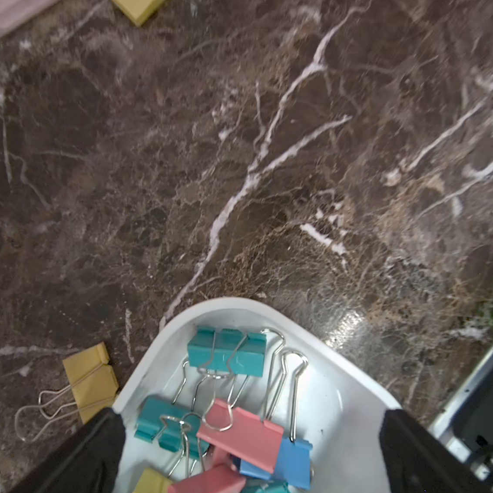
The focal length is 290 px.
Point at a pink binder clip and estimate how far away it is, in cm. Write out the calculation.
Position in the image: (250, 437)
Endpoints: (206, 418), (278, 451)
Span in pixels = √((278 - 206)² + (451 - 418)²) = 79 px
Actual span ≈ 4.9 cm
Depth = focal length · actual span / span in pixels = 290 · 4.9 / 79 = 18.0 cm
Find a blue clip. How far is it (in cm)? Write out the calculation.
Position in the image: (213, 347)
Endpoints: (187, 346), (264, 355)
Span in pixels = √((264 - 187)² + (355 - 346)²) = 78 px
Actual span ≈ 5.1 cm
Depth = focal length · actual span / span in pixels = 290 · 5.1 / 78 = 19.0 cm
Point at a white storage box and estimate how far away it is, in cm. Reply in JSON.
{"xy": [343, 401], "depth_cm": 21.6}
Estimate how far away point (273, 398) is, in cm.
21.8
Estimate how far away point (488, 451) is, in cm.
21.7
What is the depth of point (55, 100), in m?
0.224
